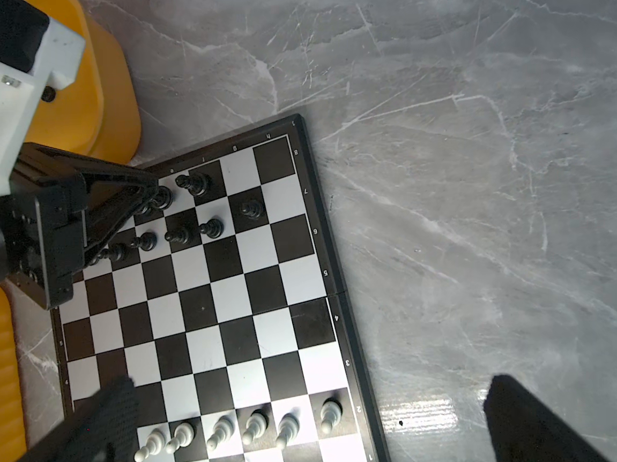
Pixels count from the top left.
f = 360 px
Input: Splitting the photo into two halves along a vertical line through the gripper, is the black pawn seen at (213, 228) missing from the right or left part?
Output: Right.
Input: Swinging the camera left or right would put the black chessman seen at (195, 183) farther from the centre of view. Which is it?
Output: Right.
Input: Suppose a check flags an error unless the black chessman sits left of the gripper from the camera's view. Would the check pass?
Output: Yes.
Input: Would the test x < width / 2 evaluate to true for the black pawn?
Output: Yes.
